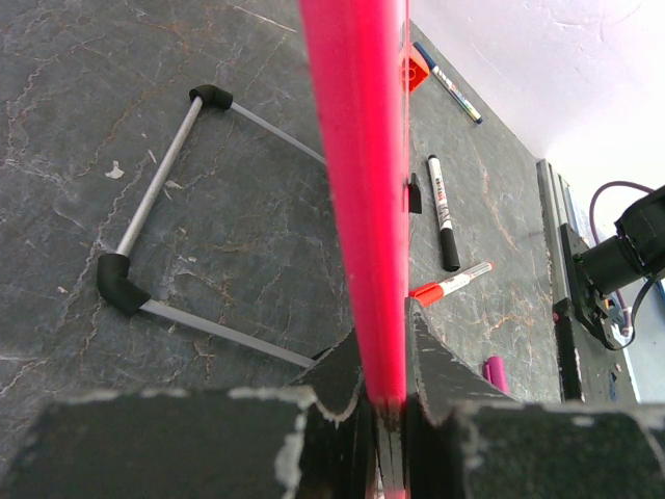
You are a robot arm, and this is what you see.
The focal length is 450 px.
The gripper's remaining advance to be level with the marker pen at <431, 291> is 101 millimetres.
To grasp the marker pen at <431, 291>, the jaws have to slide right.
